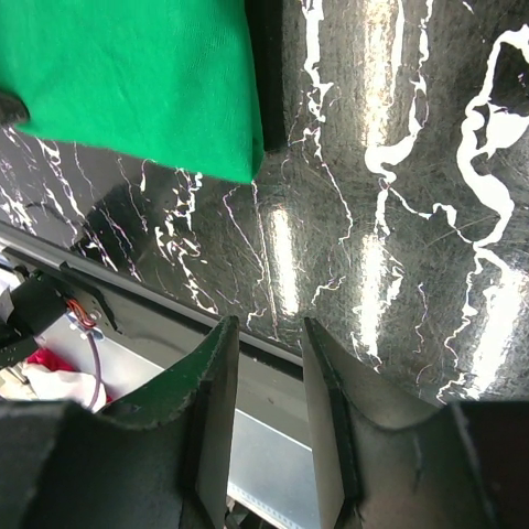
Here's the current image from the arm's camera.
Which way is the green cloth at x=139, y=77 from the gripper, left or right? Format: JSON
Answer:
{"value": "left"}
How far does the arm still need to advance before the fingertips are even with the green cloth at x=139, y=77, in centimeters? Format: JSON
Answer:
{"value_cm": 12.2}
